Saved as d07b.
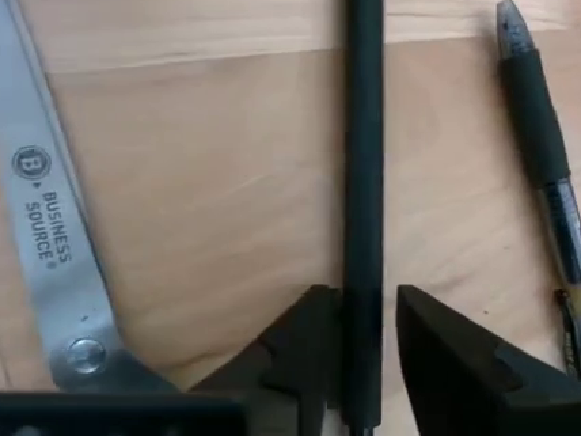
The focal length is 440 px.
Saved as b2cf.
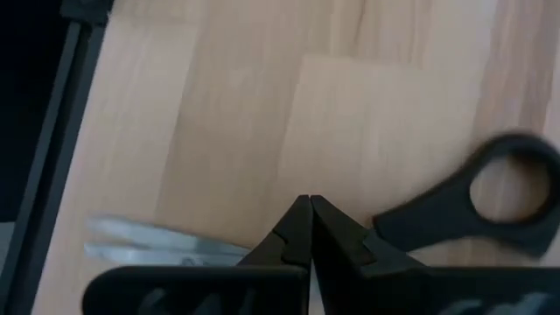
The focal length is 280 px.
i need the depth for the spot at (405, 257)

2.4 inches

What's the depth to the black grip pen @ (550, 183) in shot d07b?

4.2 inches

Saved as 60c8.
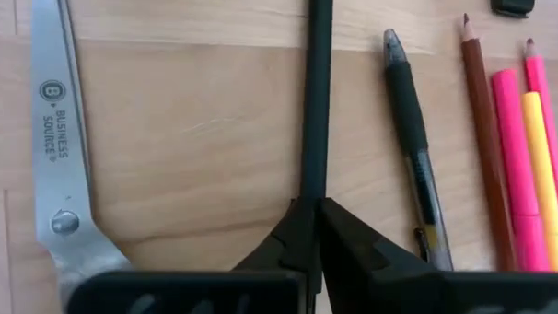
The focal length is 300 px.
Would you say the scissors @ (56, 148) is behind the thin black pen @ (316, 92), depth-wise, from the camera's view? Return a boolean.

false

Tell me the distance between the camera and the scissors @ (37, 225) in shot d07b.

2.9 inches

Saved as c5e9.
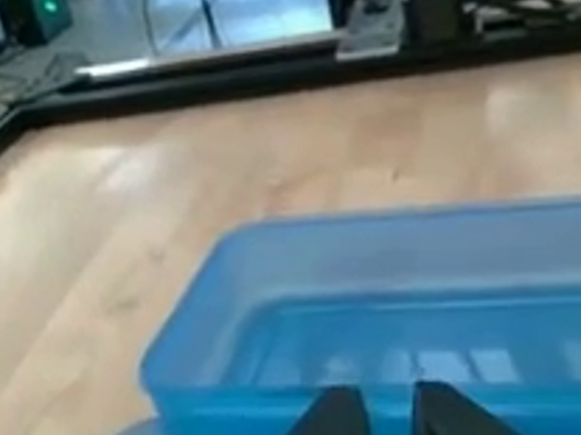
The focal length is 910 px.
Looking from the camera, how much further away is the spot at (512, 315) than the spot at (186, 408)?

2.8 inches

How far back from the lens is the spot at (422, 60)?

28.2 inches

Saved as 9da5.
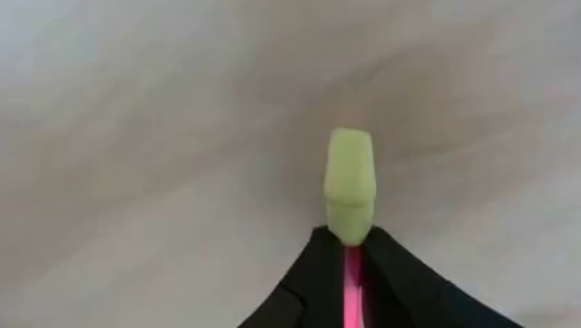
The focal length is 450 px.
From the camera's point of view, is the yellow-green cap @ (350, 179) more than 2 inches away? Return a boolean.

true

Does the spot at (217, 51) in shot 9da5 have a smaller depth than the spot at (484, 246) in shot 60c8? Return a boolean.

true

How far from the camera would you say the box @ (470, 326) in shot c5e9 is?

15.7 inches

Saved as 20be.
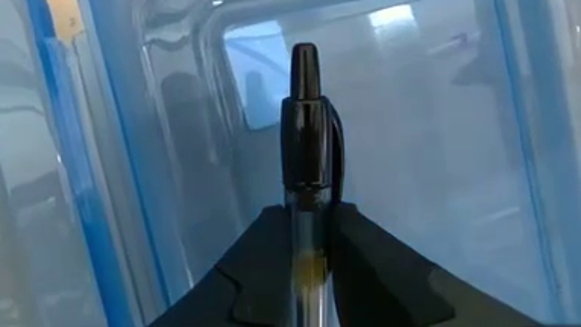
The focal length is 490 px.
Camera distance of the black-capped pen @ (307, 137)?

4.0 inches

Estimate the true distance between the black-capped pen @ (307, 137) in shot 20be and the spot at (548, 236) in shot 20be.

4.0 inches

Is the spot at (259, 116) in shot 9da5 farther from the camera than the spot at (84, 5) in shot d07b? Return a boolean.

true

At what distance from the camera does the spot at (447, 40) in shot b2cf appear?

4.7 inches

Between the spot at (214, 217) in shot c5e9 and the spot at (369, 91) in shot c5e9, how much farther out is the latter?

5.9 inches

